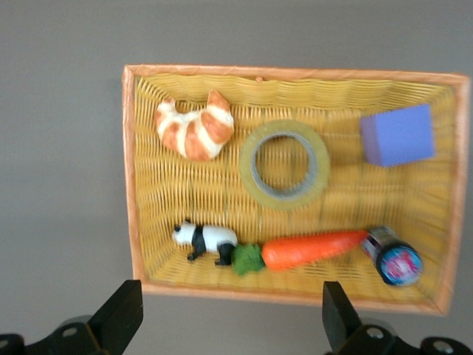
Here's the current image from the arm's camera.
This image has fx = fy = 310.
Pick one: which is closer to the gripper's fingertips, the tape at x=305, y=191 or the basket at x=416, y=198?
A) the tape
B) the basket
A) the tape
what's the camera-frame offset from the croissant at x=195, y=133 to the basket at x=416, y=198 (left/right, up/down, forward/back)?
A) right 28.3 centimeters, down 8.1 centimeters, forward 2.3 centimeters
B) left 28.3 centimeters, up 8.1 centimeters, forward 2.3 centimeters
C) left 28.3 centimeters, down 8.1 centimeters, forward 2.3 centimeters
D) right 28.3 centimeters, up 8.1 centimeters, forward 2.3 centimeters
A) right 28.3 centimeters, down 8.1 centimeters, forward 2.3 centimeters
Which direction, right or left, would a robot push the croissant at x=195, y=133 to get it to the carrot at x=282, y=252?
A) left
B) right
B) right
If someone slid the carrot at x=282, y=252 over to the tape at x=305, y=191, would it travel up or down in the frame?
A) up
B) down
A) up
